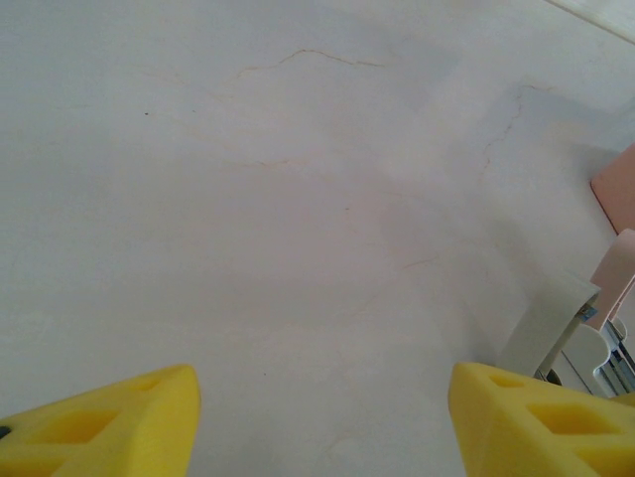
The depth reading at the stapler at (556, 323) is 15.8 cm.
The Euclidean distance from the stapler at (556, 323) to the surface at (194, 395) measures 14.3 cm.
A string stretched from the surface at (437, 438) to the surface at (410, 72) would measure 26.3 cm.
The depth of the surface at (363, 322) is 18.5 cm.
